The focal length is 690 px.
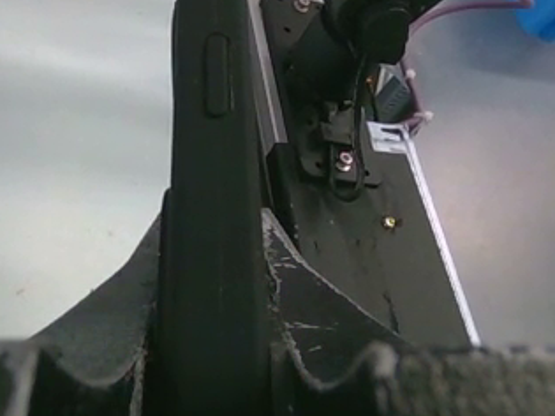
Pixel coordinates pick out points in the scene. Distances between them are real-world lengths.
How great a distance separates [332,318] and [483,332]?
443 mm

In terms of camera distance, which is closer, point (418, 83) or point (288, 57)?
point (288, 57)

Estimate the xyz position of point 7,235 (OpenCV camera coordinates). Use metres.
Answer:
(-0.152, 0.016, 0.382)

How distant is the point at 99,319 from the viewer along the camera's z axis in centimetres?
8.6

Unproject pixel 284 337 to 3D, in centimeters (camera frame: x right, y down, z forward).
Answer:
(0.1, 1.5, 8.1)

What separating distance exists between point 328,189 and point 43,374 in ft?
1.523

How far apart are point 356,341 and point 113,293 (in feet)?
0.116

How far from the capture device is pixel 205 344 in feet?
0.280

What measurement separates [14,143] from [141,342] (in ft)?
1.219

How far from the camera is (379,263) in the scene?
488 millimetres

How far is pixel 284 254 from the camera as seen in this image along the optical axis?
113mm

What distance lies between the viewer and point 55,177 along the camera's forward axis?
0.416 meters

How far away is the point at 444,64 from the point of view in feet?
2.242

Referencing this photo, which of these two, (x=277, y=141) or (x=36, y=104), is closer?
(x=36, y=104)

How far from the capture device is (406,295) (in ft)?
1.589

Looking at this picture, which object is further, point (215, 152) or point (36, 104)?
point (36, 104)

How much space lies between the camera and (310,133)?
0.520 meters
